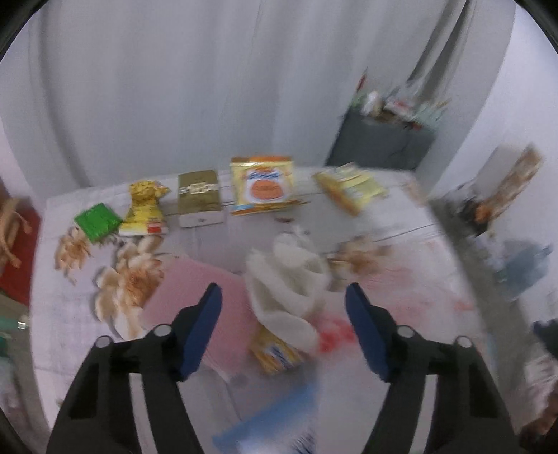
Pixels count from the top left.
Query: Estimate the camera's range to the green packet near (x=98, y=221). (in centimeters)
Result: It's 21.0 cm away.
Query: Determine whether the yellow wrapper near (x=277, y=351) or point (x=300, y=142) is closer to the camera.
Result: The yellow wrapper near (x=277, y=351) is closer to the camera.
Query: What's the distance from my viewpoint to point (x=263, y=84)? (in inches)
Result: Roughly 26.5 in.
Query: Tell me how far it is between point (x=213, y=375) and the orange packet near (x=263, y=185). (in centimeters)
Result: About 22.3 cm.
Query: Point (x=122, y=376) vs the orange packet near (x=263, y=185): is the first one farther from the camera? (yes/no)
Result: no
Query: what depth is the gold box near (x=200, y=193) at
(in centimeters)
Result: It's about 24.7 cm away.
